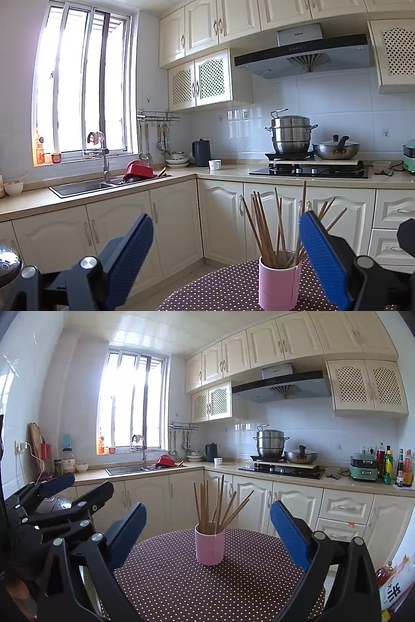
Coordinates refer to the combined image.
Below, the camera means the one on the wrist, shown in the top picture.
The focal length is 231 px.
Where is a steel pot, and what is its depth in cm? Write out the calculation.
Location: (291, 135)
Endpoints: (287, 154), (289, 115)
Size in pixels = sqrt((289 - 287)^2 + (154 - 115)^2) = 39 px
True size ≈ 25.9 cm
Depth = focal length * true size / size in pixels = 231 * 25.9 / 39 = 153.4 cm
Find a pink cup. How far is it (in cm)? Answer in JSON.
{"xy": [280, 286], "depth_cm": 35.9}
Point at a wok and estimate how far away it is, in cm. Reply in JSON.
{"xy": [336, 150], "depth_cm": 125.1}
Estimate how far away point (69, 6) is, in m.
1.326
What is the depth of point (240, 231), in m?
1.531
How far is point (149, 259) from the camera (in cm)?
132.7
